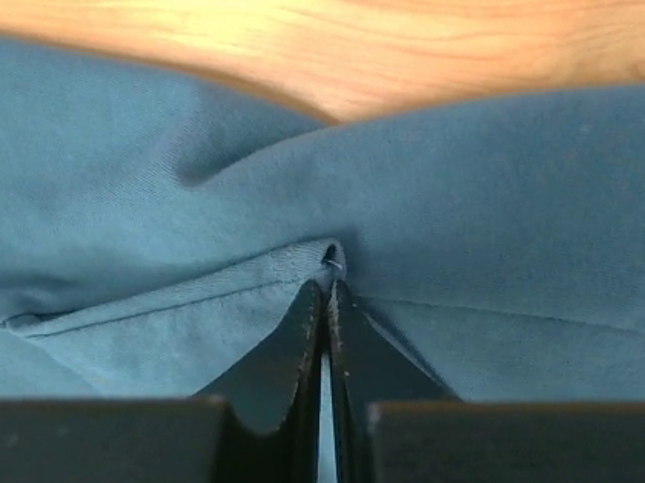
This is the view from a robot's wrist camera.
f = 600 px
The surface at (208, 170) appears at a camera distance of 0.15 meters.
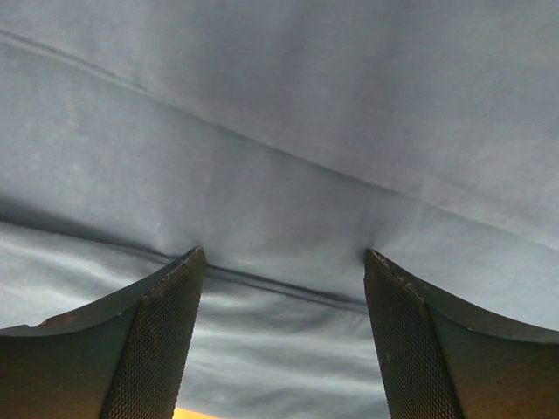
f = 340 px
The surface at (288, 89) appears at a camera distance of 0.11 meters.
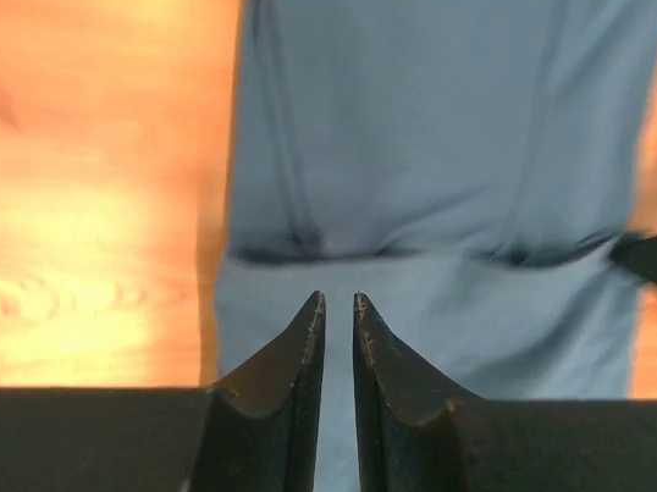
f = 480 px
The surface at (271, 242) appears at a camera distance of 0.23 meters.
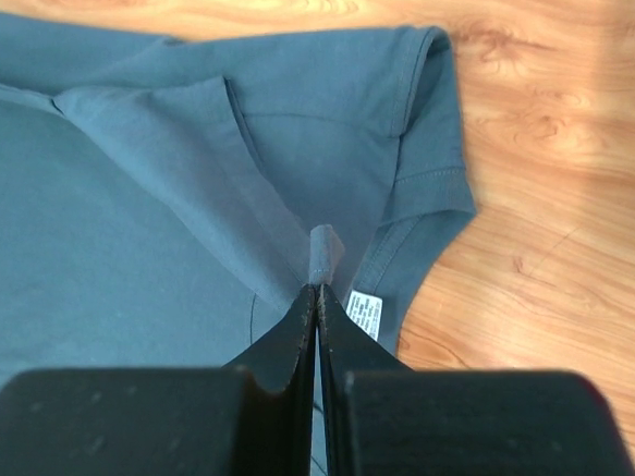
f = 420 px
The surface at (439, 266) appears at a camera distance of 0.24 meters.
